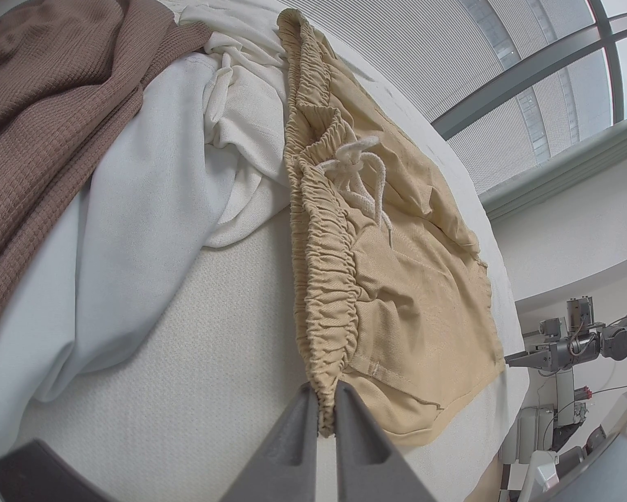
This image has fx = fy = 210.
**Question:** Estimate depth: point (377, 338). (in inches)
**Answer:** 4.0 in

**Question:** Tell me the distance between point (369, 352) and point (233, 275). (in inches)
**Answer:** 3.1 in

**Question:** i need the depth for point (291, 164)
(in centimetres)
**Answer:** 11.9 cm

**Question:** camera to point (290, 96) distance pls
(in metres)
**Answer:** 0.132 m

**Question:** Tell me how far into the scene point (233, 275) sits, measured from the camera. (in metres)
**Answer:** 0.105 m

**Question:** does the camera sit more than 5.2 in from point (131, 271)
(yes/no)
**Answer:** No

